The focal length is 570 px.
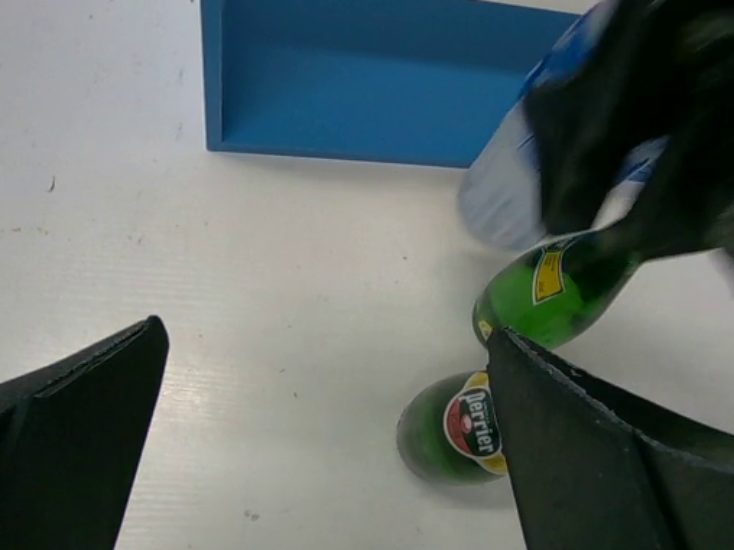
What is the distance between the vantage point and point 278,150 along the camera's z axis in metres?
0.465

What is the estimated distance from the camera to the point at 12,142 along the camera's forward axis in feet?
1.376

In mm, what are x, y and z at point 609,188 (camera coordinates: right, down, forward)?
(84, -30, 198)

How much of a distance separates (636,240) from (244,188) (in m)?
0.327

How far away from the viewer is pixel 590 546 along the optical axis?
0.087m

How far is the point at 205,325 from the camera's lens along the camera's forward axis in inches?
15.92

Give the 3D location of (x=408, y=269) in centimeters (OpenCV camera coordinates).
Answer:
(3.3, -0.5, 46.0)

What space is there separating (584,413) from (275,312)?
346 millimetres

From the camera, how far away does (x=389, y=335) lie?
435 mm

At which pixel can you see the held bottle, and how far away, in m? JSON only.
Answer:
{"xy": [507, 189], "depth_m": 0.283}

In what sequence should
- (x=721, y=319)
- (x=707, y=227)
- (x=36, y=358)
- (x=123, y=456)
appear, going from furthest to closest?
(x=721, y=319)
(x=36, y=358)
(x=707, y=227)
(x=123, y=456)

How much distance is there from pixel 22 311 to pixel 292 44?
31.7 centimetres

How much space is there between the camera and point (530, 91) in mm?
248

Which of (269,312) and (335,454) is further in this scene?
(269,312)

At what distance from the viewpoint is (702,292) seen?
522 mm

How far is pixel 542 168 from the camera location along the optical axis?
8.92 inches

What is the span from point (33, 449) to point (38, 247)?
0.360 m

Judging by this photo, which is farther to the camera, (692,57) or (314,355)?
(314,355)
